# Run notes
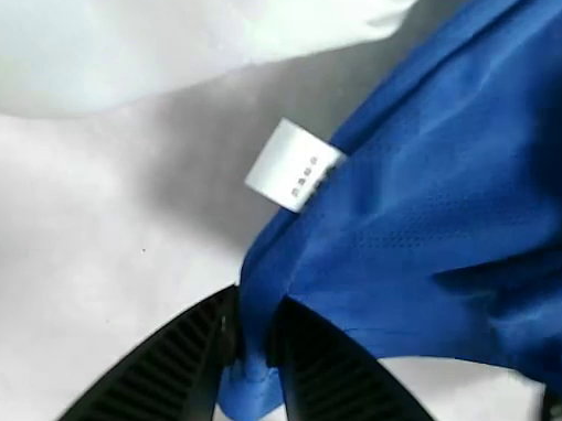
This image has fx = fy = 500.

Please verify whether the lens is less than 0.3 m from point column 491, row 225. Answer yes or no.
yes
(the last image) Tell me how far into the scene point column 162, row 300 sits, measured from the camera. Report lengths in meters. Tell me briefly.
The camera depth at point column 162, row 300 is 0.174 m.
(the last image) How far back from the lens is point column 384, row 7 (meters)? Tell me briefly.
Point column 384, row 7 sits 0.104 m from the camera.
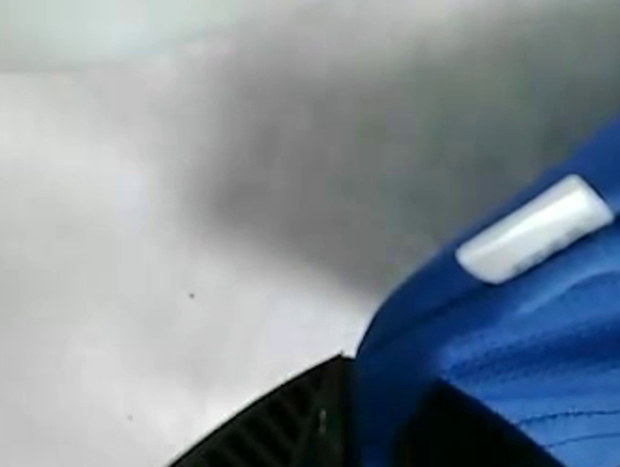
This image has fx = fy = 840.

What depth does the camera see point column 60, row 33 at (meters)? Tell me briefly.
Point column 60, row 33 sits 0.127 m from the camera.
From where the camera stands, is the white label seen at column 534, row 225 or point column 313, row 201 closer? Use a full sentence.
Comparing the white label seen at column 534, row 225 with point column 313, row 201, the nearer to the camera is the white label seen at column 534, row 225.
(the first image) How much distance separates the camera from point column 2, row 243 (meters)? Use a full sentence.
Along the camera's viewing axis, point column 2, row 243 is 0.154 m out.
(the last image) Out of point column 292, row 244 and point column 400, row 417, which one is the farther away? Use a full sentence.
Of the two, point column 292, row 244 and point column 400, row 417, the farther is point column 292, row 244.
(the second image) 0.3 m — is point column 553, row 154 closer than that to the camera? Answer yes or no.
yes
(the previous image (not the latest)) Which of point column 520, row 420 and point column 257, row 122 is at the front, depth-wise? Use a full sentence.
Depth-wise, of point column 520, row 420 and point column 257, row 122, the nearer is point column 257, row 122.
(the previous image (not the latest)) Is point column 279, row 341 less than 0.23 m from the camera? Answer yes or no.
yes
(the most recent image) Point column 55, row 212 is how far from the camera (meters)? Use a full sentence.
The camera sees point column 55, row 212 at a depth of 0.151 m.
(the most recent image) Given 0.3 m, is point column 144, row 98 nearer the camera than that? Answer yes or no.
yes
